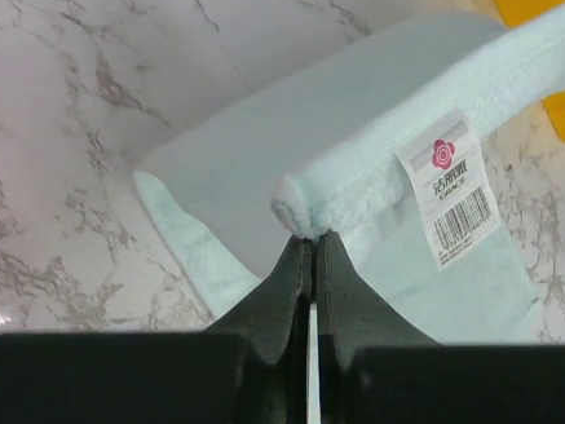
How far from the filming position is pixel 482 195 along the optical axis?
16.0cm

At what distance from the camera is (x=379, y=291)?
35.3cm

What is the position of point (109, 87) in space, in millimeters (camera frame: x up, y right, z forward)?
(69, -96, 284)

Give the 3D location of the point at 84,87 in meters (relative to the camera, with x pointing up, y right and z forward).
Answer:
(0.068, -0.107, 0.279)

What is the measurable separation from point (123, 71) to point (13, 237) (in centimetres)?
10.5

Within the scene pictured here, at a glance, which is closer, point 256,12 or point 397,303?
point 256,12

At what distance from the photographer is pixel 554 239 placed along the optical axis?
0.427 metres

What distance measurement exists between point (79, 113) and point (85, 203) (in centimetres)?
4.9

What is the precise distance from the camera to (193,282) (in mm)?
304

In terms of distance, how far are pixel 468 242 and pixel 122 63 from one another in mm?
216

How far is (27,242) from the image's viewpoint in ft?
0.885

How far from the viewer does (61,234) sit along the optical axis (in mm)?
276

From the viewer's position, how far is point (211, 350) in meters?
0.035

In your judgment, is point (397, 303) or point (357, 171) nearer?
point (357, 171)

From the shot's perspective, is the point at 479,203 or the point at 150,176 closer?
the point at 479,203

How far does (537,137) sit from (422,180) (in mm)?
326

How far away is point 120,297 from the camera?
0.288 m

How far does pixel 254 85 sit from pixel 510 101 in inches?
7.07

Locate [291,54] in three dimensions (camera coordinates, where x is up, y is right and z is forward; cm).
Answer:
(10.3, 0.6, 32.7)

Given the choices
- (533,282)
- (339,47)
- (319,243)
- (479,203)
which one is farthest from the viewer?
(533,282)

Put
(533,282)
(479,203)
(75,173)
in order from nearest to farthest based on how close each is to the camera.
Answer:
(479,203)
(75,173)
(533,282)

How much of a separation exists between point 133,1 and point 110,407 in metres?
0.297

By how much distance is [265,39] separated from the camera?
1.049ft
